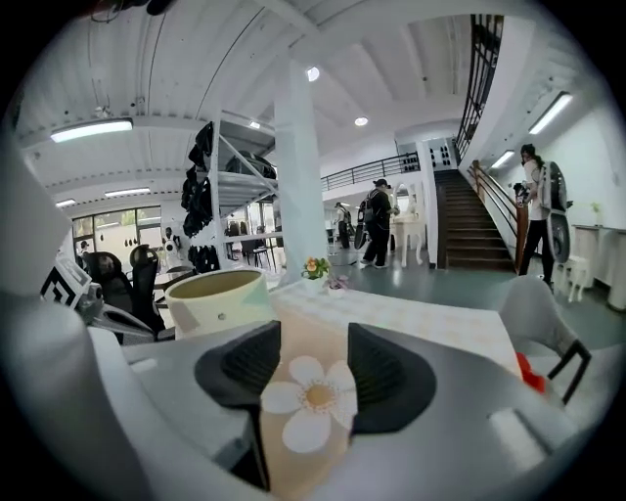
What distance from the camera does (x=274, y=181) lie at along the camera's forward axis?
1051mm

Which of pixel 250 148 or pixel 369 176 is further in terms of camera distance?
pixel 369 176

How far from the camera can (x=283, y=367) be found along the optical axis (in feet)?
0.793

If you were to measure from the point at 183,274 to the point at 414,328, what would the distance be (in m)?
2.440

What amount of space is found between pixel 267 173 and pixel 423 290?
6.603 ft

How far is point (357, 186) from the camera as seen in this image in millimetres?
5890

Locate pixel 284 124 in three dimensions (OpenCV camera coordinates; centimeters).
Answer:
(-22.2, -92.8, 87.6)

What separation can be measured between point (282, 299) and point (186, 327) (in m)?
0.413

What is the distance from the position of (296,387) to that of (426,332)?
31.0cm

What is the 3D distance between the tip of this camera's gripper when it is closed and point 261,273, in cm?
20.0

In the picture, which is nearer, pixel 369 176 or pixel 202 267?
pixel 202 267

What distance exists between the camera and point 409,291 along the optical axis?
154.4 centimetres

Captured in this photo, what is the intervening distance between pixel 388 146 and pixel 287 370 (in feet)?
23.303

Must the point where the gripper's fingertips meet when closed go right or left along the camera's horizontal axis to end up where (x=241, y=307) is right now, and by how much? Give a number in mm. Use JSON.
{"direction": "left", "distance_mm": 93}

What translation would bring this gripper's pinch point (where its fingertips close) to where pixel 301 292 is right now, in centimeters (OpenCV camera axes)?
(-4.7, 11.9, 50.3)

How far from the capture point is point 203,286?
0.894 ft

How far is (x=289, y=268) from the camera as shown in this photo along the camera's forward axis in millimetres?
1077

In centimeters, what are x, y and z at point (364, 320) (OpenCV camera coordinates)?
(13.7, 19.1, 37.5)

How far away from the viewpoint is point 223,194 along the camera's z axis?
1.164 m

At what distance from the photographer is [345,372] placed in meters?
0.221

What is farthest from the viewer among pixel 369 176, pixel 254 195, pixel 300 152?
pixel 369 176

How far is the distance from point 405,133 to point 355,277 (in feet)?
19.899

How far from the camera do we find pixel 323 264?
1.863ft

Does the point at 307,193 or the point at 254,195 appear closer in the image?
the point at 307,193

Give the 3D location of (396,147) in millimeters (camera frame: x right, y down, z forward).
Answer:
(3258, -4138, 4703)

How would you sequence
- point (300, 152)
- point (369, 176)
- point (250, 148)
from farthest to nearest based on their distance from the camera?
point (369, 176) → point (250, 148) → point (300, 152)

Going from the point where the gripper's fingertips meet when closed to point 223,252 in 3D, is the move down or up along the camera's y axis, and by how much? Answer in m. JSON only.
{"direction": "up", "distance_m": 0.044}
